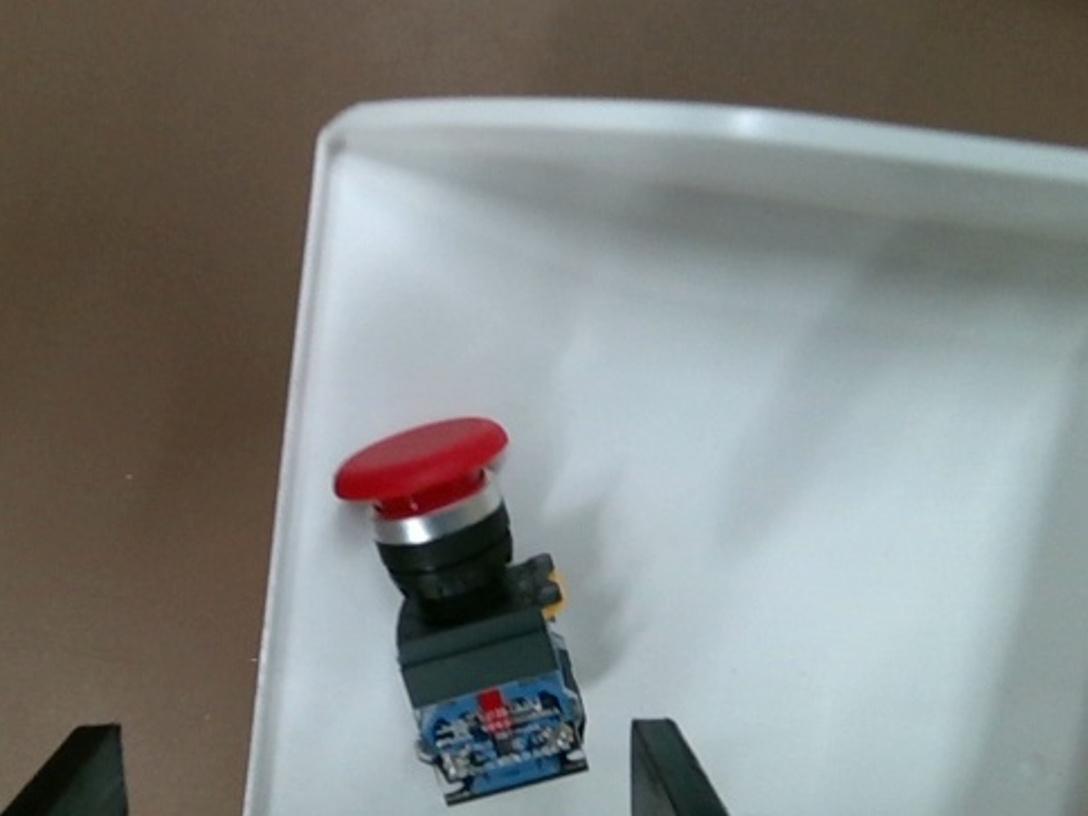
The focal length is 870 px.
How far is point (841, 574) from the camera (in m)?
0.250
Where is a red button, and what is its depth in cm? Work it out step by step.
Location: (425, 466)
Opposite edges: (339, 497), (506, 441)
Size in the image = sqrt((506 - 339)^2 + (497 - 441)^2) = 176 px
Real size: about 4.2 cm
Distance = focal length * real size / size in the image = 870 * 4.2 / 176 = 20.8 cm
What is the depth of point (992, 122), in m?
0.327
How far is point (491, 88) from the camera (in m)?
0.334
